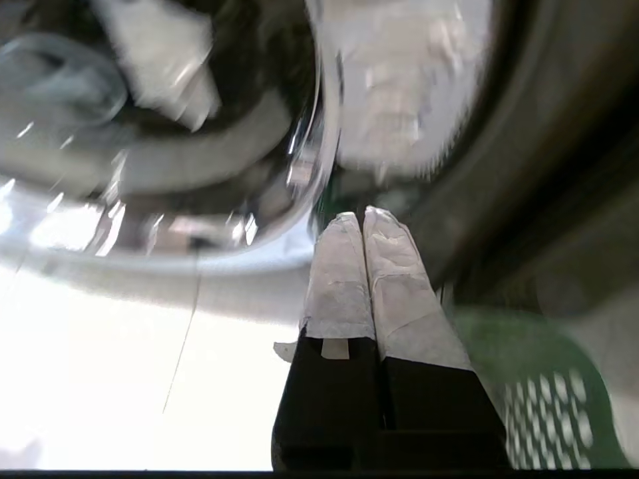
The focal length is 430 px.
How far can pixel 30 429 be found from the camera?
70.7cm

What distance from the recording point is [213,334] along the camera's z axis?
75.7 centimetres

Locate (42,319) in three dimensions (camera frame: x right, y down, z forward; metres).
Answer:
(-0.501, 0.144, 0.776)

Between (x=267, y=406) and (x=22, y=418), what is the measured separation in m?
0.411

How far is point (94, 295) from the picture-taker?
2.593 feet

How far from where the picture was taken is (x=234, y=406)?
0.711 meters

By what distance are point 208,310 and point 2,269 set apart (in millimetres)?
411

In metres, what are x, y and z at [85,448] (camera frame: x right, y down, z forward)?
(-0.380, 0.340, 0.694)

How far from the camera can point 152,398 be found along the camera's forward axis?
2.361 ft

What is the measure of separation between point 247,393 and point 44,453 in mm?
338

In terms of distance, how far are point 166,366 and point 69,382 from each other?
16.6 cm

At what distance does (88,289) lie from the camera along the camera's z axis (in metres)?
0.793

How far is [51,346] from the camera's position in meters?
0.757

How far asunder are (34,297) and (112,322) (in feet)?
0.526

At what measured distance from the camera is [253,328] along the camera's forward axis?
760 millimetres

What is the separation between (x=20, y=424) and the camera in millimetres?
710

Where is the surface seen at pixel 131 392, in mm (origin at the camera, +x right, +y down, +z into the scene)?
(-318, 258, 725)

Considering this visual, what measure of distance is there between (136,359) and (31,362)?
0.186 m
